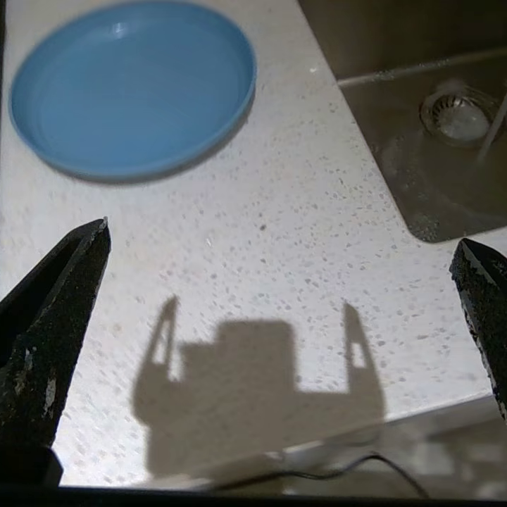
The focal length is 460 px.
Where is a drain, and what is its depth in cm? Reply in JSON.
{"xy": [458, 110], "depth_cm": 67.8}
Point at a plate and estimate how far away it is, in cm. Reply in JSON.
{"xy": [135, 83], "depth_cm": 39.7}
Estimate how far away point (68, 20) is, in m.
0.446
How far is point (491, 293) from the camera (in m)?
0.104
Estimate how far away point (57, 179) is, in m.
0.355
